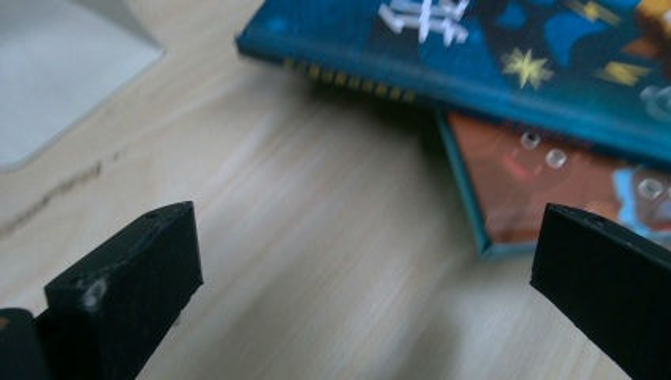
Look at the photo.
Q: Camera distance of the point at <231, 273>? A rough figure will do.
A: 0.12 meters
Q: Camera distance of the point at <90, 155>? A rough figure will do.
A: 0.14 meters
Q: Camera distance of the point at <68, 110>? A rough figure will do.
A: 0.15 meters
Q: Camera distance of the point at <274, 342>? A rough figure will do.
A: 0.11 meters
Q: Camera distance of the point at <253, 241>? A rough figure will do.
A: 0.13 meters
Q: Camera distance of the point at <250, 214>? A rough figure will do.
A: 0.13 meters
